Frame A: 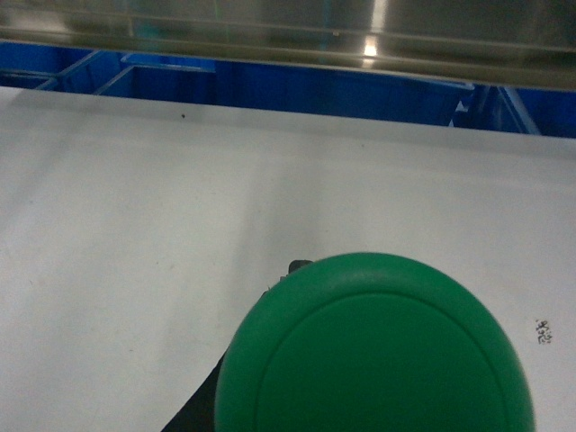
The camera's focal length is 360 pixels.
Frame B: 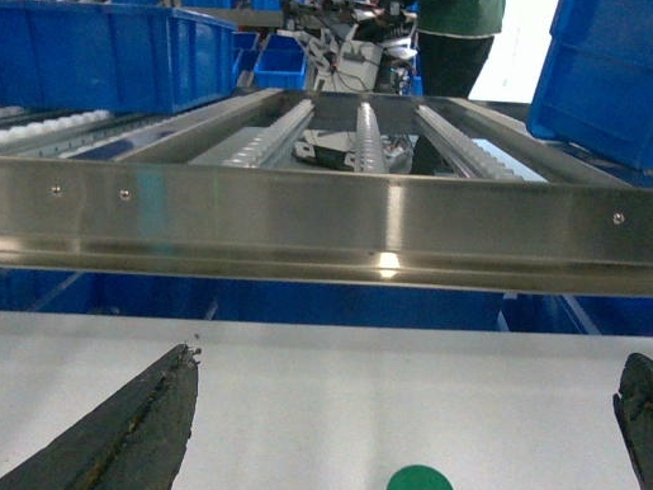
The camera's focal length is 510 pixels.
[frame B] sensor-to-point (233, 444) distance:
39.2 centimeters.
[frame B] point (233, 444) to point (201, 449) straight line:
2.2 centimeters.
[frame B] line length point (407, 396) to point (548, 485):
12.8 centimeters.
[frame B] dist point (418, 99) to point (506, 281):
99.7 centimeters.
